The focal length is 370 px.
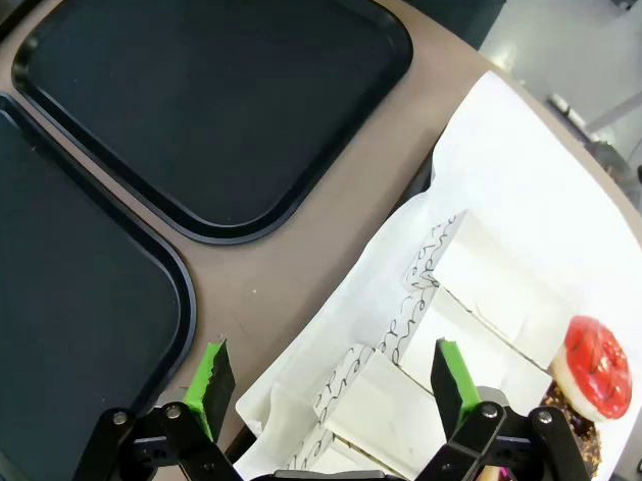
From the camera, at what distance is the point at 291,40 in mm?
284

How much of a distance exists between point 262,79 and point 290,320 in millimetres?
187

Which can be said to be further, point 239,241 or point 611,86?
point 611,86

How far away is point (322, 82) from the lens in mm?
279

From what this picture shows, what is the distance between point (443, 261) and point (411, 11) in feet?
0.838

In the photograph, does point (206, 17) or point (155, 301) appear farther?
point (206, 17)

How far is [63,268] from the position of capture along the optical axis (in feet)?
0.753

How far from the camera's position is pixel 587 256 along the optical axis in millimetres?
257

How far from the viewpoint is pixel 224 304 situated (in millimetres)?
243

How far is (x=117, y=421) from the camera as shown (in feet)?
0.272

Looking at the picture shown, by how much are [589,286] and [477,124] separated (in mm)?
167

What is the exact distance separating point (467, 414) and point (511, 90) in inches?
10.79

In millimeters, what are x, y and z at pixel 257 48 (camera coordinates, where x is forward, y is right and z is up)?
(279, -53, 162)

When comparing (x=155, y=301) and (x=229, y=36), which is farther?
(x=229, y=36)

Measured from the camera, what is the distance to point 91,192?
242 mm

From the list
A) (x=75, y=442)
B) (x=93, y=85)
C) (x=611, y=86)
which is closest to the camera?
(x=75, y=442)

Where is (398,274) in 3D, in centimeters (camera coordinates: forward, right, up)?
(22.1, 4.7, -2.1)

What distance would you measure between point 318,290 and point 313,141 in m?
0.110

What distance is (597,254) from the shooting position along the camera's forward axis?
258 mm

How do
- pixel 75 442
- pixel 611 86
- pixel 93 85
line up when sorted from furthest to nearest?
pixel 611 86 > pixel 93 85 > pixel 75 442

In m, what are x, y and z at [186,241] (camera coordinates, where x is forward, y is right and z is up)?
(0.246, -0.094, 0.000)

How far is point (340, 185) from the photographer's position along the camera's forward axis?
0.873ft

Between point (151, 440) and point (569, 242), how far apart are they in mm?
310
